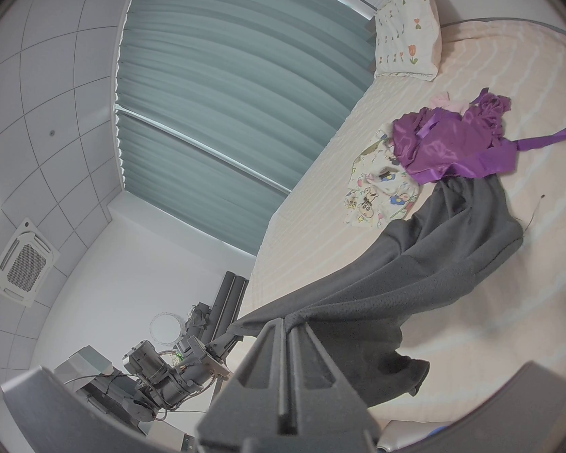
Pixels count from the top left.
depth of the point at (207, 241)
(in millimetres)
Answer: 2872 millimetres
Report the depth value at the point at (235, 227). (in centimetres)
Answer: 270.5 centimetres
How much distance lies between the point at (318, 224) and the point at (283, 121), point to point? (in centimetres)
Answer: 120.7 centimetres
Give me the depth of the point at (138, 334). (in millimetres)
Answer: 1852 millimetres
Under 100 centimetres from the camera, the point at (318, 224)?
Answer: Yes
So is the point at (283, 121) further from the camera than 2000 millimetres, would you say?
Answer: No
